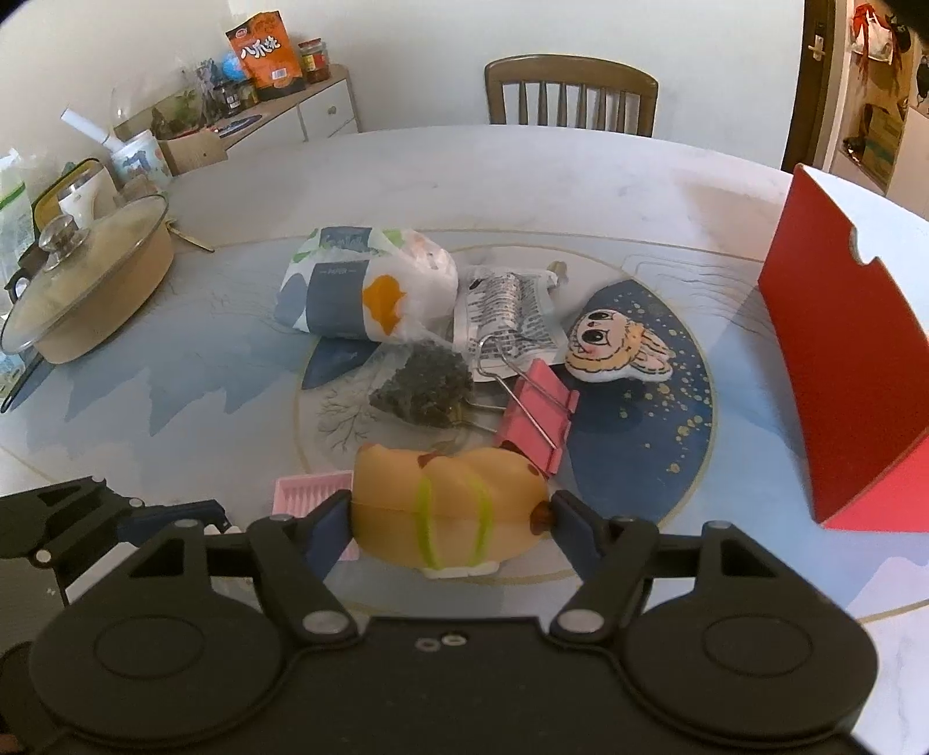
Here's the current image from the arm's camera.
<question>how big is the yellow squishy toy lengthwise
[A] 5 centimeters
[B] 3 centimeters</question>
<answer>A</answer>
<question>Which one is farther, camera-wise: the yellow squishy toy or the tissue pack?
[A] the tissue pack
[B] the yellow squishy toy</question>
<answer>A</answer>
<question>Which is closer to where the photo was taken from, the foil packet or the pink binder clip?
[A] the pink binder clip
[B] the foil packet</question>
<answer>A</answer>
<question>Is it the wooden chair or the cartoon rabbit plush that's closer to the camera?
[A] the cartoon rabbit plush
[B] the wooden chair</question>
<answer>A</answer>
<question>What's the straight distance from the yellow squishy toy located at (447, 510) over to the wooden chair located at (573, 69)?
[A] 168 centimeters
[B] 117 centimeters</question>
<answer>B</answer>
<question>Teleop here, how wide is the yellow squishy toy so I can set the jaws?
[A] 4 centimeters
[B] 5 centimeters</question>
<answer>A</answer>
